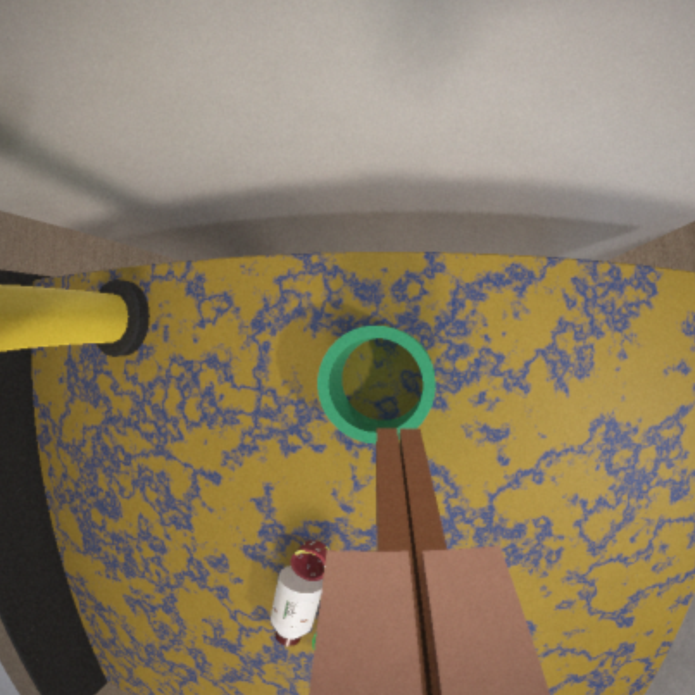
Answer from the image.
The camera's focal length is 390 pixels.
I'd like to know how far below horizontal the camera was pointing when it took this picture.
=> 78°
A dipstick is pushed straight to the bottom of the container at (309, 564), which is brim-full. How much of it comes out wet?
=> 2.0 cm
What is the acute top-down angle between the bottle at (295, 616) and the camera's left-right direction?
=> 76°
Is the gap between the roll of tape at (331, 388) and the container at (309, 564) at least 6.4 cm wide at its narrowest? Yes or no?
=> Yes
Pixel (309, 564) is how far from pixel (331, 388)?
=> 20.4 cm
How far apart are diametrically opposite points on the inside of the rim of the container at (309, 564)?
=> 3.2 cm
